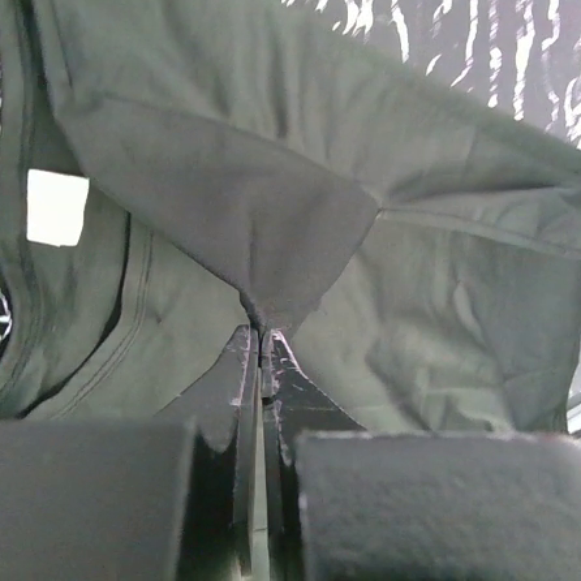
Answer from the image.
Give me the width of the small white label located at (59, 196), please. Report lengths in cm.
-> 2.4cm
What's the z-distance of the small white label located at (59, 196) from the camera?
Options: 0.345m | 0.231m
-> 0.231m
